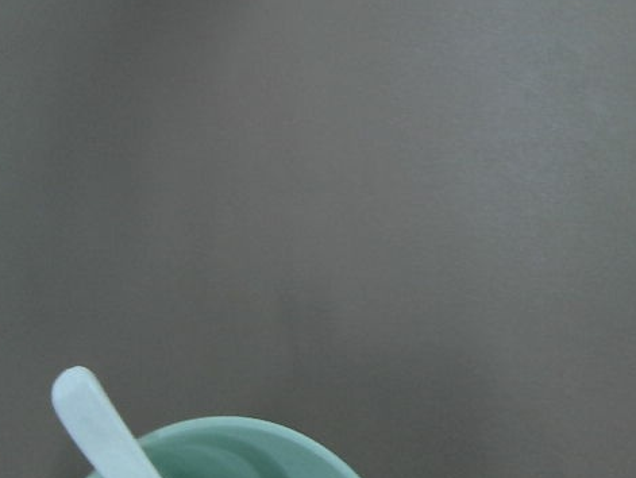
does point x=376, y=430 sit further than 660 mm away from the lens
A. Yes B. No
B
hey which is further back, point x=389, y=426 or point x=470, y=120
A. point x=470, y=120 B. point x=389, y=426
A
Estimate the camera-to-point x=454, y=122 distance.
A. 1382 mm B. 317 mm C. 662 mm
B
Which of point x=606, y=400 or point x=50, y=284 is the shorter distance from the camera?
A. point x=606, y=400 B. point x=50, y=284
A
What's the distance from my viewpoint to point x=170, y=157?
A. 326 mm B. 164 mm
A
